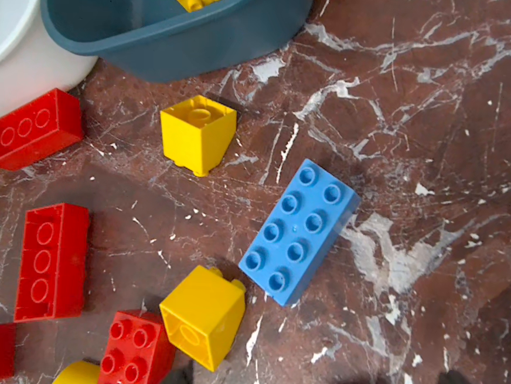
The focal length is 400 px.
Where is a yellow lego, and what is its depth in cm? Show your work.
Pixel: (203, 306)
Edges: (179, 349), (227, 281)
Size in the image = sqrt((227 - 179)^2 + (349 - 281)^2) = 83 px
Real size ≈ 4.3 cm
Distance = focal length * real size / size in the image = 400 * 4.3 / 83 = 20.7 cm
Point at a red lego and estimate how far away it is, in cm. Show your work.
Pixel: (27, 135)
Edges: (21, 107), (46, 156)
Size in the image = sqrt((46 - 21)^2 + (156 - 107)^2) = 55 px
Real size ≈ 3.8 cm
Distance = focal length * real size / size in the image = 400 * 3.8 / 55 = 27.6 cm
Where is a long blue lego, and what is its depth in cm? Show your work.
Pixel: (293, 242)
Edges: (269, 216), (327, 252)
Size in the image = sqrt((327 - 269)^2 + (252 - 216)^2) = 68 px
Real size ≈ 3.5 cm
Distance = focal length * real size / size in the image = 400 * 3.5 / 68 = 20.6 cm
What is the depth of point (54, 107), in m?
0.27
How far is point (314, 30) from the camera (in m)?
0.25
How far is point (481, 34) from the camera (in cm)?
21.6
